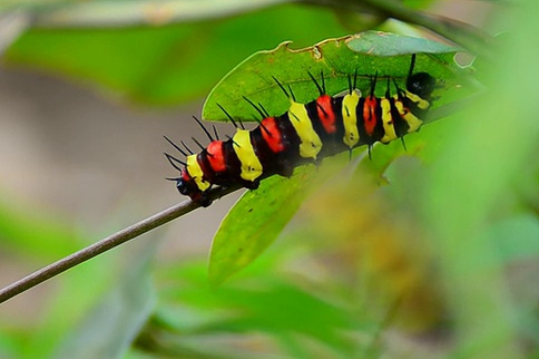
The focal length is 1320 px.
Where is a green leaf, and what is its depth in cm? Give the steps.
Position in the image: (331, 69)
Endpoints: (208, 96), (458, 49)
Span in the image = sqrt((458 - 208)**2 + (96 - 49)**2) = 254 px
Physical span ~ 3.8 cm
Depth = focal length * physical span / span in the image = 1320 * 3.8 / 254 = 19.7 cm
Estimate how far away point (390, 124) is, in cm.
21.0
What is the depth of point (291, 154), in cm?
21.5
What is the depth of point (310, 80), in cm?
20.2
